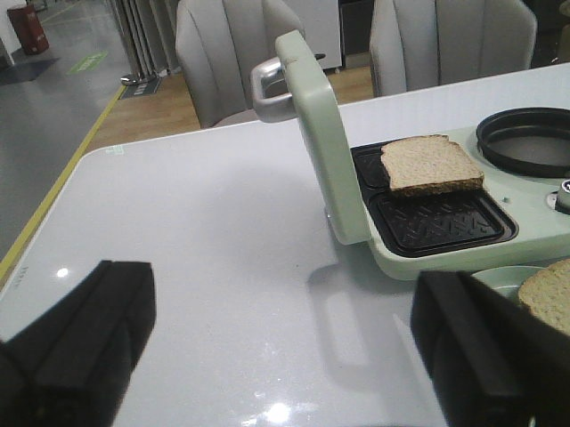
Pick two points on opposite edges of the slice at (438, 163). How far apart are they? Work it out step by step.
Physical span ~ 10.3 cm
Endpoints: (386, 169), (472, 160)
Span in the image = sqrt((472 - 386)**2 + (169 - 160)**2) = 86 px
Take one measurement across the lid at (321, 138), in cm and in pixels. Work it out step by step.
Physical span ~ 3.4 cm
Endpoints: (306, 143), (344, 131)
Span in the image = sqrt((344 - 306)**2 + (143 - 131)**2) = 40 px
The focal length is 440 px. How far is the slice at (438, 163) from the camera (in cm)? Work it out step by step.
Distance from the camera = focal length * physical span / span in the image = 440 * 10.3 / 86 = 52.7 cm
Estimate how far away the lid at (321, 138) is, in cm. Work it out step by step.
Distance from the camera = focal length * physical span / span in the image = 440 * 3.4 / 40 = 37.4 cm
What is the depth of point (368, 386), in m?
0.39
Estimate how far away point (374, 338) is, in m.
0.43
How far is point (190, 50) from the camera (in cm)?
157.0
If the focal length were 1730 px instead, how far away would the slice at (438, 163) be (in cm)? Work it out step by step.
Distance from the camera = focal length * physical span / span in the image = 1730 * 10.3 / 86 = 207.2 cm
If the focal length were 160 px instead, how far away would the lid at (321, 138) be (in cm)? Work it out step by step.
Distance from the camera = focal length * physical span / span in the image = 160 * 3.4 / 40 = 13.6 cm
